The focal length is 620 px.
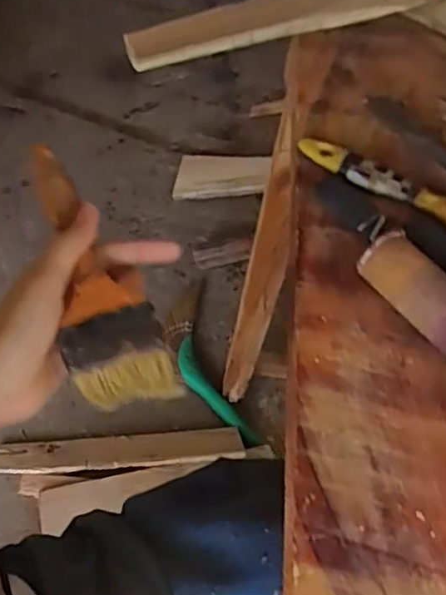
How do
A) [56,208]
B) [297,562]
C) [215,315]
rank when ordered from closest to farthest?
1. [297,562]
2. [56,208]
3. [215,315]

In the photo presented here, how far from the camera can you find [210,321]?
1.444 m

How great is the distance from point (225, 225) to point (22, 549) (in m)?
1.112

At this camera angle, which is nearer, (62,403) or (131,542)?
(131,542)

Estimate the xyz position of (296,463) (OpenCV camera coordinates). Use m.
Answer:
(0.041, 0.095, 0.352)

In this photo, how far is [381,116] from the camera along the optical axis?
1.650 ft

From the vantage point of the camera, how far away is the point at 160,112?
1738 millimetres

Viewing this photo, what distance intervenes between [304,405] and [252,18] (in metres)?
0.296

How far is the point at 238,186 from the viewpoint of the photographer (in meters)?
1.552

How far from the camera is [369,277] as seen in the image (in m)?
0.402

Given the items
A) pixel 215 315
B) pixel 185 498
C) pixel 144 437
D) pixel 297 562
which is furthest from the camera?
pixel 215 315

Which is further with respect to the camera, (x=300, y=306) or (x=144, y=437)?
(x=144, y=437)

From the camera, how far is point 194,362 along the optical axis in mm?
1335

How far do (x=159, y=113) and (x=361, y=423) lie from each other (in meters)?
1.509

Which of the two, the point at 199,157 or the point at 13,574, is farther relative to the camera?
the point at 199,157

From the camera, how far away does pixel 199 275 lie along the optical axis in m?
1.443

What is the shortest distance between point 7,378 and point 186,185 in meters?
1.288

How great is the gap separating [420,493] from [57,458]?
3.157 feet

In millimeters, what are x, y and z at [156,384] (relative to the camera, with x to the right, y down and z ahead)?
(-39, 51, 358)

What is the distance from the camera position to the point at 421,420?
368 millimetres

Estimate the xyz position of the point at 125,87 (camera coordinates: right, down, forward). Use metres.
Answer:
(-0.298, -0.625, 1.877)

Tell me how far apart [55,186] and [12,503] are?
3.138 feet

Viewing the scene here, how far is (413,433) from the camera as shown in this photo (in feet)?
1.194
